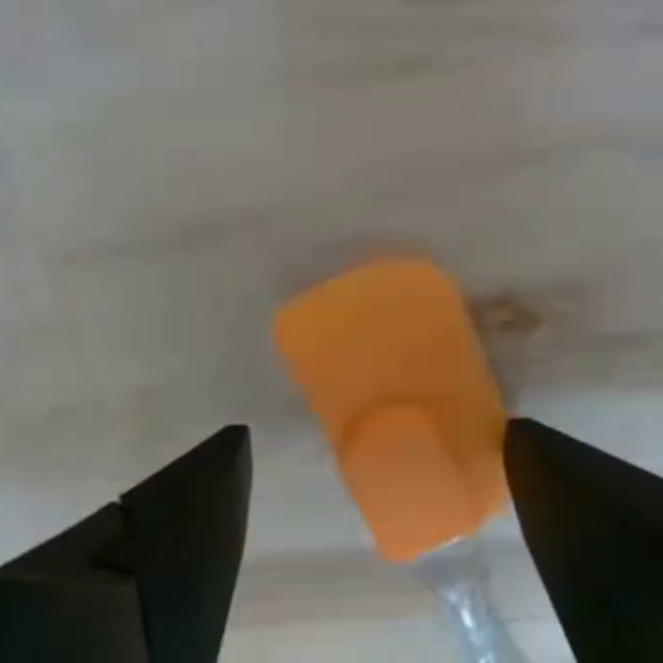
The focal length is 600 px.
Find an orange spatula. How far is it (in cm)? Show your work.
Position in the image: (396, 406)
Edge pixels: (357, 504), (504, 431)
Apparent size = √((504 − 357)² + (504 − 431)²) = 164 px
Actual size ≈ 3.0 cm
Depth = focal length × actual size / apparent size = 600 × 3.0 / 164 = 11.0 cm
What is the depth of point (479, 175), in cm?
9.4
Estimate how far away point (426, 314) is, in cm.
10.0
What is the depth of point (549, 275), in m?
0.102
